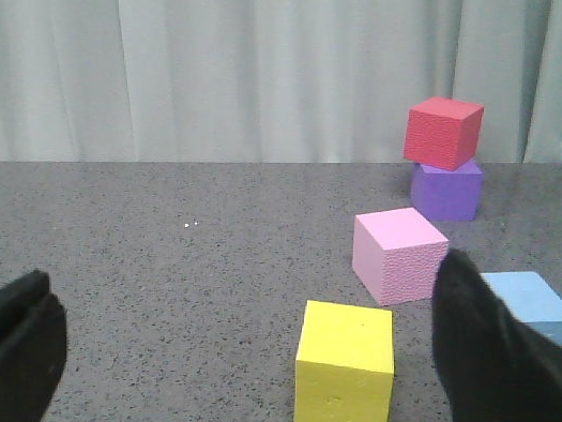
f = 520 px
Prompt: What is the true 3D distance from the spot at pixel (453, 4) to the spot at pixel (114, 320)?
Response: About 54 cm.

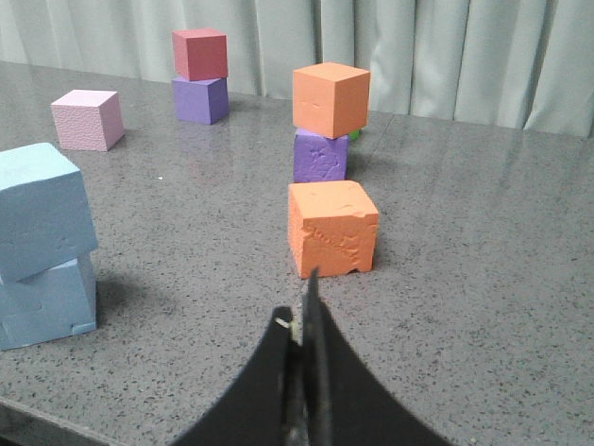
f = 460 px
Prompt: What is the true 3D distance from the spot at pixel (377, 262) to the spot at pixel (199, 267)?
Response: About 15 cm.

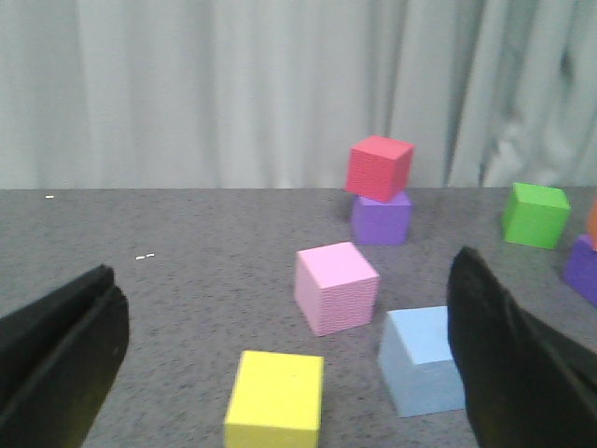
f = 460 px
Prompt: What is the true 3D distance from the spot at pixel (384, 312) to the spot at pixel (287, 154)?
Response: About 31 cm.

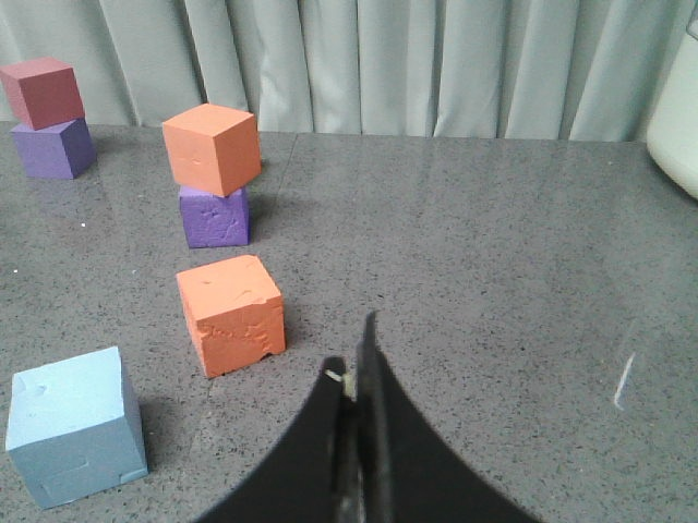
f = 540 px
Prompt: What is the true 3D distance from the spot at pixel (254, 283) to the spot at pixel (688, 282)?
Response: About 40 cm.

